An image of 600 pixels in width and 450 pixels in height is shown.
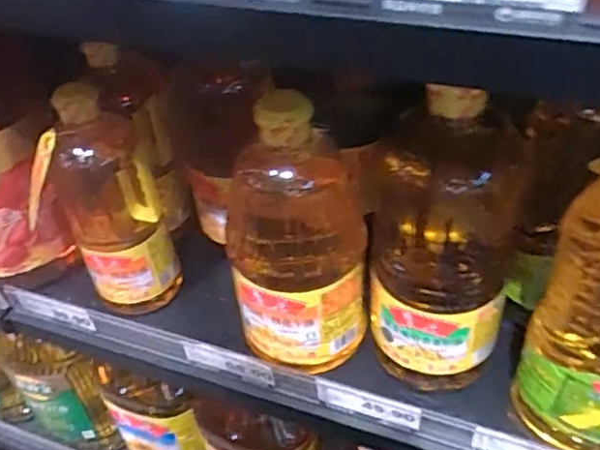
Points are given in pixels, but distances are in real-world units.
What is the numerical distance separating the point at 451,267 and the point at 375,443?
0.186 metres

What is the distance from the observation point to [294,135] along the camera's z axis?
0.444 metres

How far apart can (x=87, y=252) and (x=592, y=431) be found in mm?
459

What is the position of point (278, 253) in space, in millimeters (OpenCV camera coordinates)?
(-20, 26, 572)

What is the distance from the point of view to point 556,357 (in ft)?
1.518

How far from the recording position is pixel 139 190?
57.4 cm

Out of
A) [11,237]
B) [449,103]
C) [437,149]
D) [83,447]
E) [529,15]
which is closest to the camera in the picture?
[529,15]

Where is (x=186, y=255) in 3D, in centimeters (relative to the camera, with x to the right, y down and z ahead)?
(-13.0, 3.6, 72.0)

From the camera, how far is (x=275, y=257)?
0.574 m

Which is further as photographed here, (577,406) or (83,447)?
(83,447)

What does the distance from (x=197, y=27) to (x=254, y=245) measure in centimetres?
24.2

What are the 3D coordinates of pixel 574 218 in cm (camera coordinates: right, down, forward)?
(18.1, -0.4, 41.5)

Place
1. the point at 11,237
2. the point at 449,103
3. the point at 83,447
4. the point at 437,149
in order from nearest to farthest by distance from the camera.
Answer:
the point at 449,103, the point at 437,149, the point at 11,237, the point at 83,447

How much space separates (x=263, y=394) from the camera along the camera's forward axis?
1.905ft

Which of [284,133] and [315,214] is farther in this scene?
[315,214]

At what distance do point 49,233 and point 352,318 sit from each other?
0.330 m

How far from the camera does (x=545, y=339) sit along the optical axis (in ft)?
1.522

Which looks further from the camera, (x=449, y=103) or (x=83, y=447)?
(x=83, y=447)

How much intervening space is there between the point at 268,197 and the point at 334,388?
176 mm

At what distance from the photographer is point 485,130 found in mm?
450

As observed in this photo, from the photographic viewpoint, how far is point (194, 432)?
0.823 m

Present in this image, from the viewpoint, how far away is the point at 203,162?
716mm

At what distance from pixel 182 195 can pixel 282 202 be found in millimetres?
227
